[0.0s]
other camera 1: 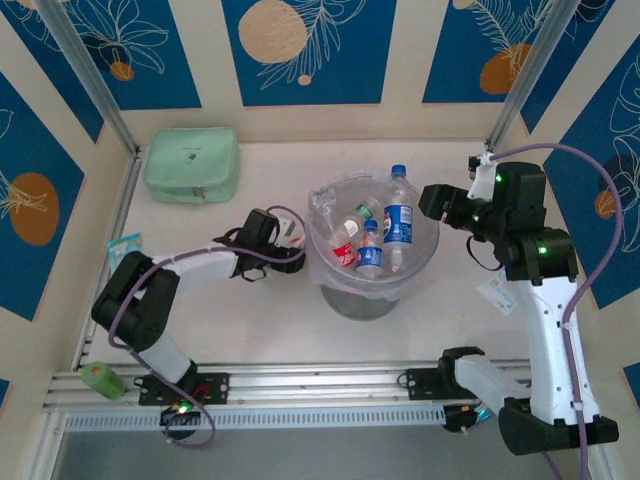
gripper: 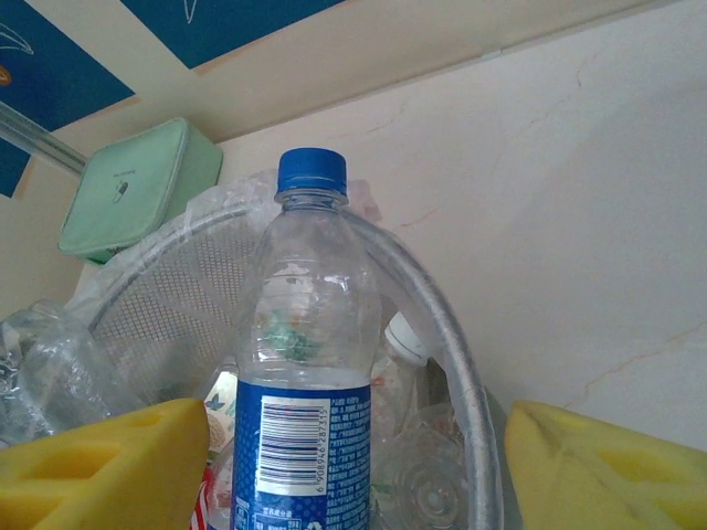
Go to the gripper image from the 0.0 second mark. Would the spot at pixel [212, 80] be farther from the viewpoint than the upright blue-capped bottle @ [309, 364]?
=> Yes
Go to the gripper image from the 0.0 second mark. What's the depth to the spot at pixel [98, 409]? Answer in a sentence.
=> It's roughly 261 mm from the lens.
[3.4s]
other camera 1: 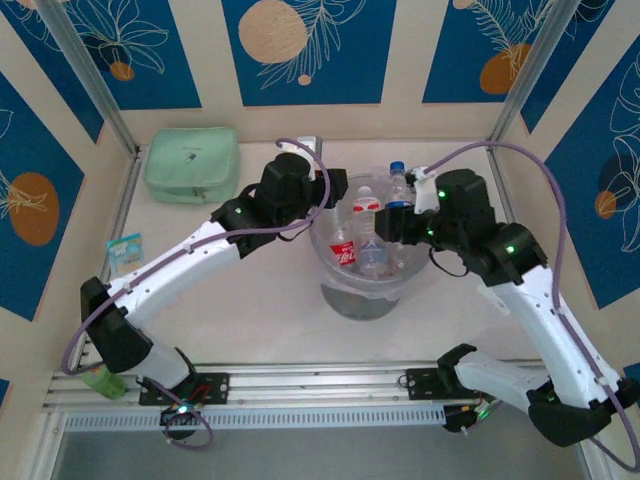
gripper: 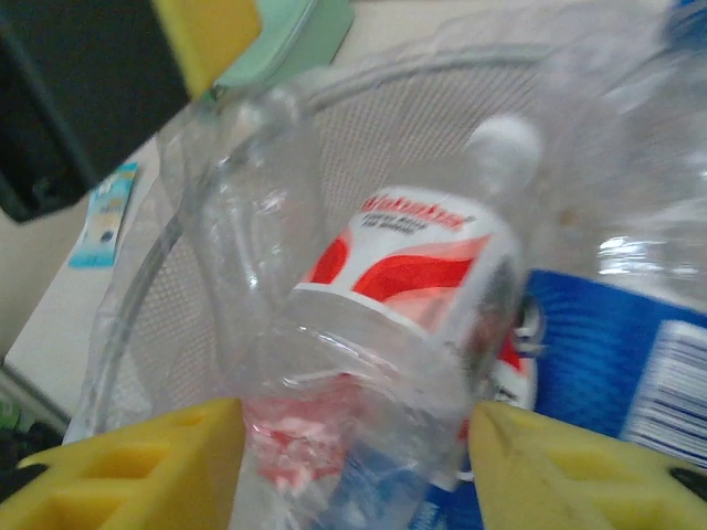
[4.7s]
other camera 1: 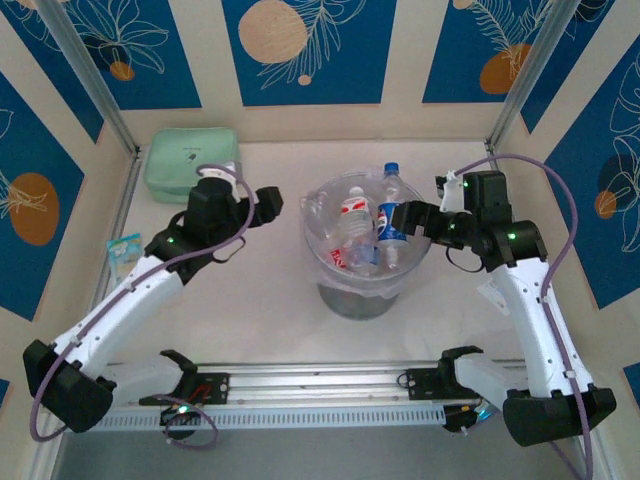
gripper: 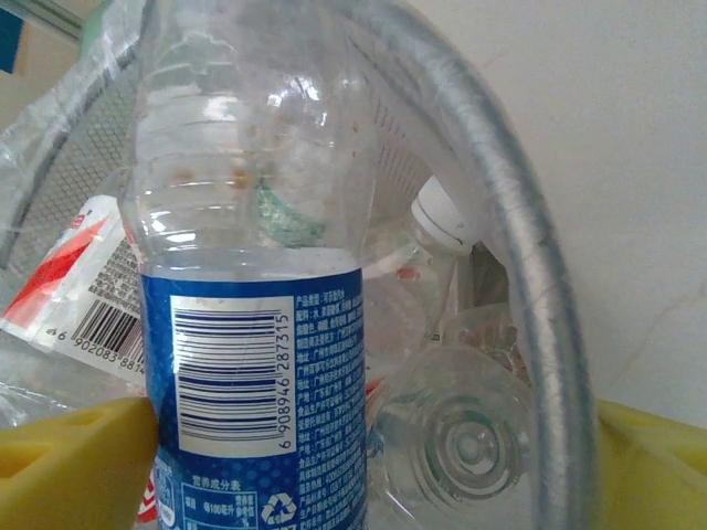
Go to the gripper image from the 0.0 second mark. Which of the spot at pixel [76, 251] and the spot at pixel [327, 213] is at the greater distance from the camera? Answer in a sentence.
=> The spot at pixel [76, 251] sits farther back.
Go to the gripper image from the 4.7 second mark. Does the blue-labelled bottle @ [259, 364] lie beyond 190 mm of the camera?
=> No
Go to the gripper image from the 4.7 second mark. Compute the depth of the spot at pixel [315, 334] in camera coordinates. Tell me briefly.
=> About 92 mm from the camera.
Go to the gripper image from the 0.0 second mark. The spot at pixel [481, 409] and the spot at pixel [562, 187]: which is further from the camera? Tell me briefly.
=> The spot at pixel [562, 187], I'd say.
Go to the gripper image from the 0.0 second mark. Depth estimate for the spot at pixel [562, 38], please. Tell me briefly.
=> Around 527 mm.
